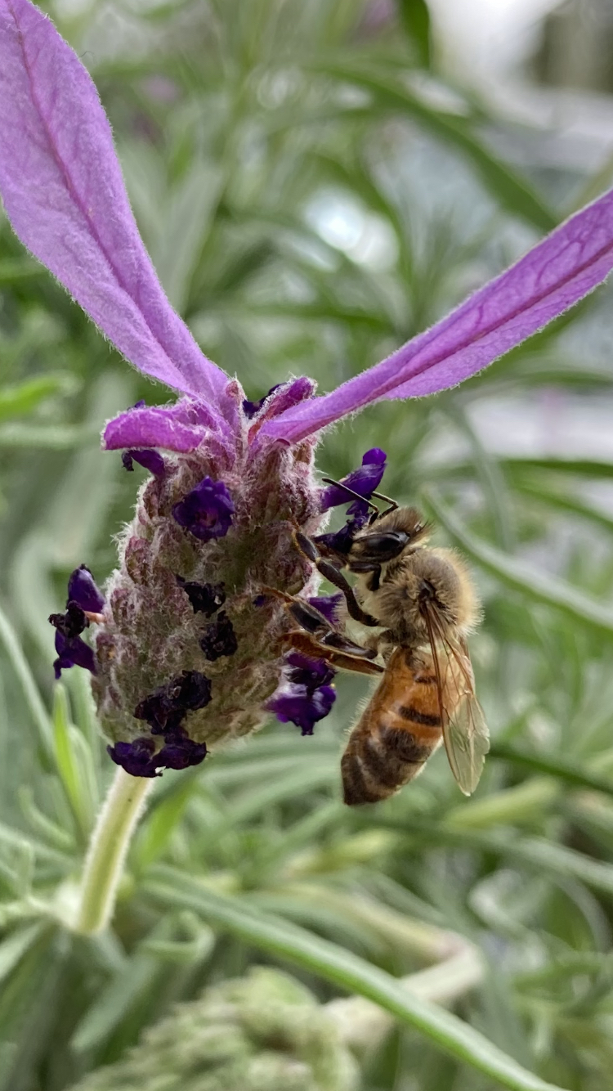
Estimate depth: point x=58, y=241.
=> 4.9 cm.
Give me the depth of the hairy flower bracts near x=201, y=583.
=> 5.0 cm.
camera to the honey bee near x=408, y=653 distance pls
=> 6.6 cm.
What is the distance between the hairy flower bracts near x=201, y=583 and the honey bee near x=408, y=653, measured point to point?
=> 1.9 cm.
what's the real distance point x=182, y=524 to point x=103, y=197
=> 1.2 cm.
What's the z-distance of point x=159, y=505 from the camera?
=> 5.2 cm.
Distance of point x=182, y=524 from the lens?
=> 5.0 cm.
